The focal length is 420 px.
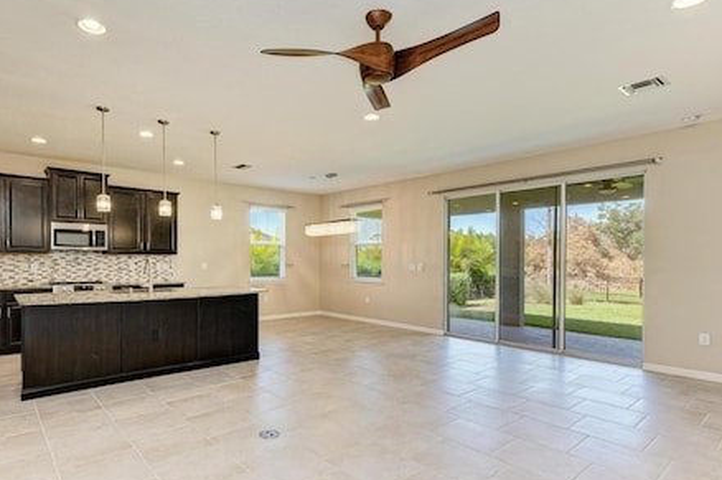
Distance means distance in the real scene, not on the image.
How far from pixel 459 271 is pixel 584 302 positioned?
1.91 metres

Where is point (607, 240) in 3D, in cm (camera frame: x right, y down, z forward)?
(307, 2, 595)

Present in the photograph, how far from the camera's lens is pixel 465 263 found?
24.2ft

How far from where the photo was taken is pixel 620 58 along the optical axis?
355 cm

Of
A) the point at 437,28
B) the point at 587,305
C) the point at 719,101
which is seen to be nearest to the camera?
the point at 437,28

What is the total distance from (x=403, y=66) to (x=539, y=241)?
15.0 ft

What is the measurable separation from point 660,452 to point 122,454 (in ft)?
11.9

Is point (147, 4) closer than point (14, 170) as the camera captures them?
Yes

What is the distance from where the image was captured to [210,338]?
484 cm

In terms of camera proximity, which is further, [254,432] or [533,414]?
[533,414]

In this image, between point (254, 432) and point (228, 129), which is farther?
point (228, 129)

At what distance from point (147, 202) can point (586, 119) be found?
19.9 ft

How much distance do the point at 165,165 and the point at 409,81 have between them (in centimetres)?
445

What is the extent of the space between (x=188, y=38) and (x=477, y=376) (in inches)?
168

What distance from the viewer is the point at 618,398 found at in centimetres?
430

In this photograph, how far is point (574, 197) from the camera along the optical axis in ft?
20.3

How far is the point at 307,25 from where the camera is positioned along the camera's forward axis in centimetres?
271

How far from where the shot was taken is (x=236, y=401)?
3681mm

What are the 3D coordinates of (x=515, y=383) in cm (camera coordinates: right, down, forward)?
(156, 151, 464)

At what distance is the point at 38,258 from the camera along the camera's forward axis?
549cm

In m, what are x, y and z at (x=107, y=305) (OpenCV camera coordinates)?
(-2.64, 0.68, 4.04)

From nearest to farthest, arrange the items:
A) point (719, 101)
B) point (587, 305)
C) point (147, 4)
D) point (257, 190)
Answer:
1. point (147, 4)
2. point (719, 101)
3. point (587, 305)
4. point (257, 190)

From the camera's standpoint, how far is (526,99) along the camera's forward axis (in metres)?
4.29
